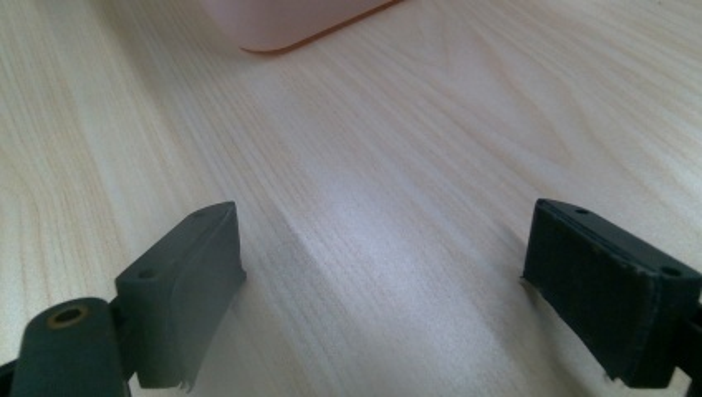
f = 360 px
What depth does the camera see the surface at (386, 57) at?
Depth: 15.6 centimetres.
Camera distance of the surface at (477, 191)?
It's roughly 12.3 centimetres from the lens.
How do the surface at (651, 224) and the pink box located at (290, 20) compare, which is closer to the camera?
That would be the surface at (651, 224).
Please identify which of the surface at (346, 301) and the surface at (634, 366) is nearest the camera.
the surface at (634, 366)
